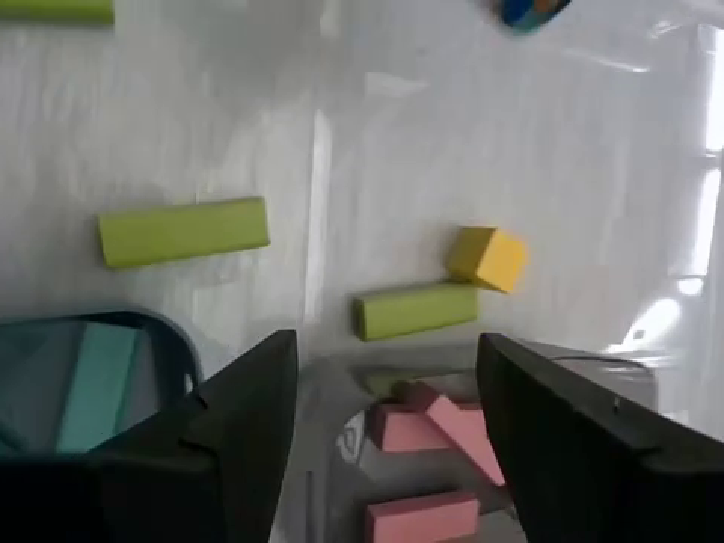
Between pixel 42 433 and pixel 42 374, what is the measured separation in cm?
2.8

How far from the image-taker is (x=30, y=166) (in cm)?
20.9

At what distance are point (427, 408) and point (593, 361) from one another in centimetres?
10.3

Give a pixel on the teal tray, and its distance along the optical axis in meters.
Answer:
[29,385], 0.216 meters

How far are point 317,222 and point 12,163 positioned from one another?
5.66 inches

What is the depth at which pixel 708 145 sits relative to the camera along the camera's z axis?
40.1 cm

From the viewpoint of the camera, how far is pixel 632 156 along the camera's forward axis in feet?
1.20

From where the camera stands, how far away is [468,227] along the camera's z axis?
309mm

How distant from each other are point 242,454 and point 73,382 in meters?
0.19

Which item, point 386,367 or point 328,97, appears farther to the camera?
point 386,367

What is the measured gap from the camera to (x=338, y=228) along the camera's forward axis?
27.5 centimetres

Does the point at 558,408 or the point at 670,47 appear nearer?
the point at 558,408

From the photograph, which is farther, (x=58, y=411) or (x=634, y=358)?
(x=634, y=358)

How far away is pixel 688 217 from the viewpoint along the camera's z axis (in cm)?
40.1

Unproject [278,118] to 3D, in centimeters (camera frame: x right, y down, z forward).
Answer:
(-4.4, -8.0, 25.3)

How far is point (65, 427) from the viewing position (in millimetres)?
218

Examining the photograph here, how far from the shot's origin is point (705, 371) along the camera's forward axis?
433mm

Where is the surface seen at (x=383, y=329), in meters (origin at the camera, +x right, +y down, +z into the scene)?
(0.012, 0.033, 0.277)
